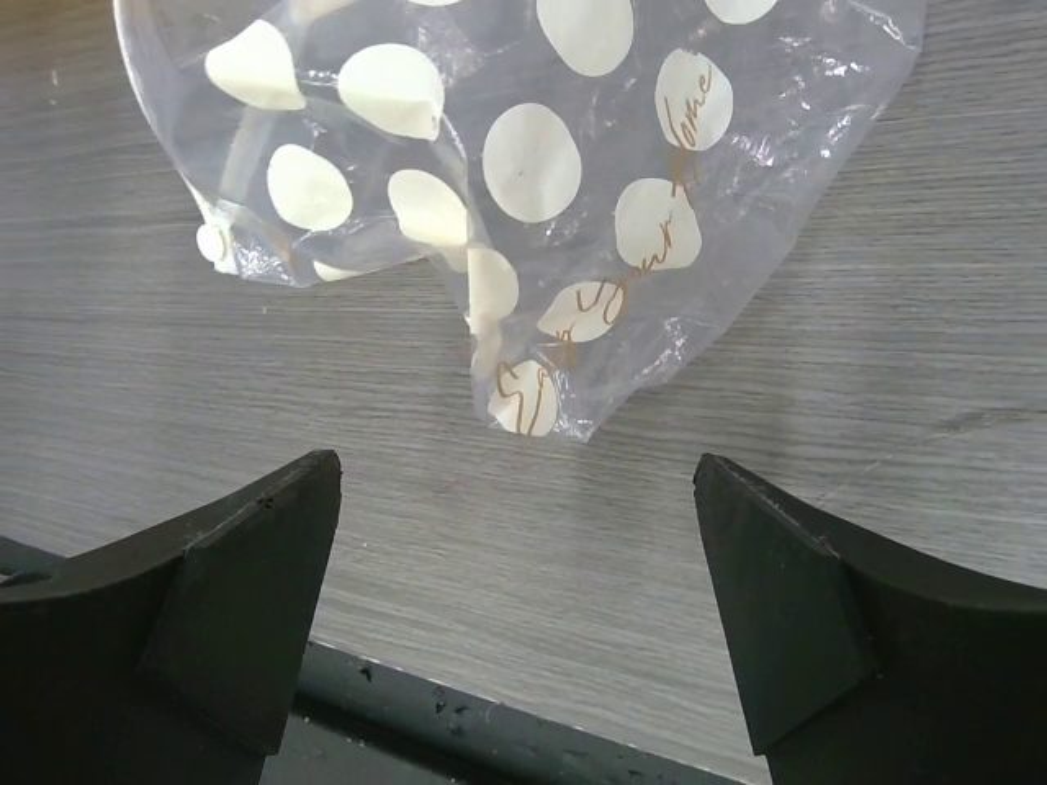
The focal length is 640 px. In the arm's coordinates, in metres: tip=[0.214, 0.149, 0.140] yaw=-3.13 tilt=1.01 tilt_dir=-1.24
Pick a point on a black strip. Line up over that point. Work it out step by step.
Black strip: at (491, 720)
Where the gripper would land: (657, 453)
Offset right in the image ≈ -0.087 m
Offset up in the image ≈ -0.132 m
Image right, in the arm's axes = (cos(yaw), sin(yaw)) = (cos(-3.13), sin(-3.13)) = (-1.000, -0.012)
Image up, in the arm's axes = (-sin(yaw), cos(yaw)) = (0.012, -1.000)
Move = offset right · image right + offset up · image up = -0.087 · (-1.000, -0.012) + (-0.132) · (0.012, -1.000) = (0.085, 0.133) m
Goal = tip + move = (0.214, 0.149) + (0.085, 0.133) = (0.299, 0.282) m
Distance to move = √(0.085² + 0.133²) = 0.158 m
Lined up before moving (within 0.02 m)? 0.158 ≥ 0.02, so no
